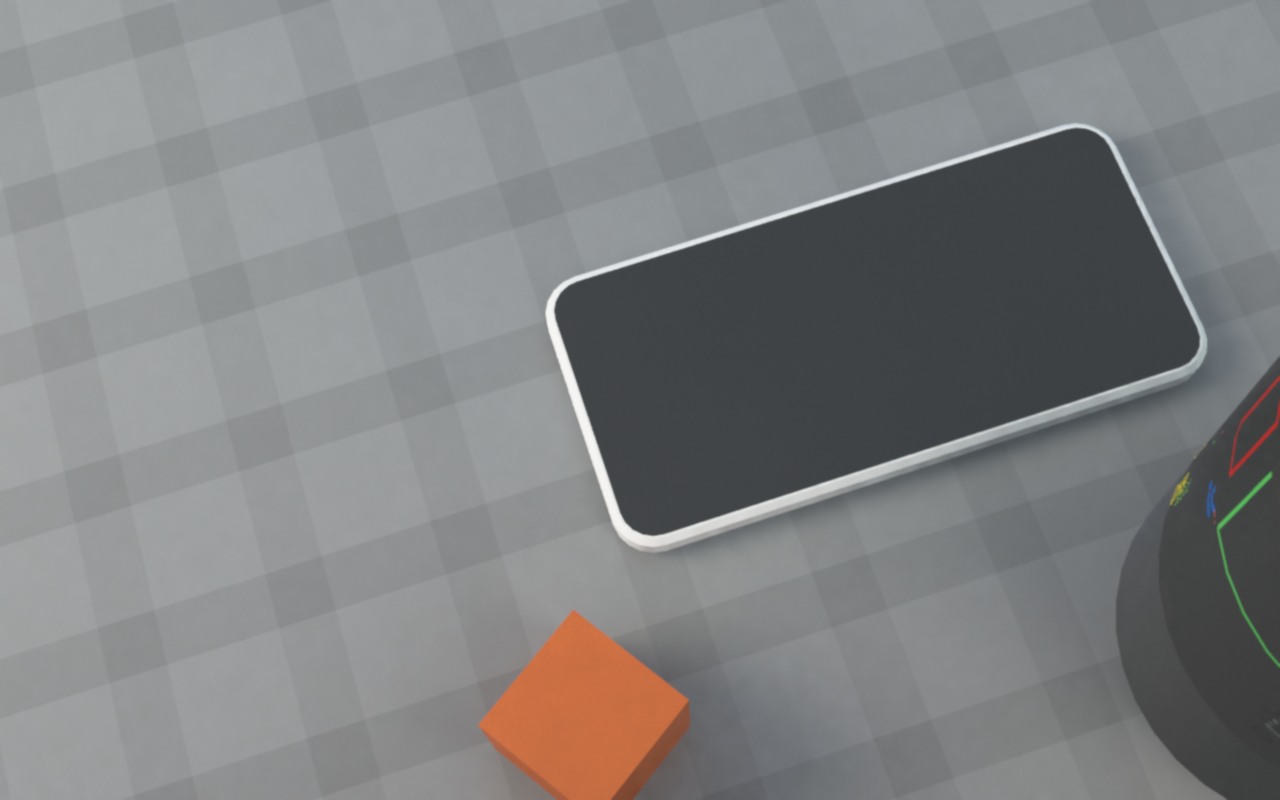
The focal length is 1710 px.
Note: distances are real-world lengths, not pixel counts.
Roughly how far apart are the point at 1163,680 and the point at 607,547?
0.415ft

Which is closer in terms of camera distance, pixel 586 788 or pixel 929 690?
pixel 586 788

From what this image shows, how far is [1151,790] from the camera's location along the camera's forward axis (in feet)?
1.233

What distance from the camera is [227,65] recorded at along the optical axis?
449 millimetres

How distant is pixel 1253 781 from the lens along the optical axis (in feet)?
1.159

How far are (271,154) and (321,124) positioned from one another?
0.049 ft

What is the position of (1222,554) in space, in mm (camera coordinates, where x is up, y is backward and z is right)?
(-28, -309, 105)

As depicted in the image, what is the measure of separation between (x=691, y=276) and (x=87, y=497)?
154 millimetres

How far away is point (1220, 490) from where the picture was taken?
1.019 ft

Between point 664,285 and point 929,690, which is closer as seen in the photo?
point 929,690

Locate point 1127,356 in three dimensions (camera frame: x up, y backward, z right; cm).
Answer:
(1.0, -40.3, 11.5)

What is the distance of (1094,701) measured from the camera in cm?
38.3

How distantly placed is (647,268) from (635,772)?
0.409 feet

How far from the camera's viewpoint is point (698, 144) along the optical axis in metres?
0.436

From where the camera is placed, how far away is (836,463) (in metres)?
0.396

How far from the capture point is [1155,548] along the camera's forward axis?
35.9 centimetres

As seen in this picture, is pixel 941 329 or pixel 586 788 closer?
pixel 586 788
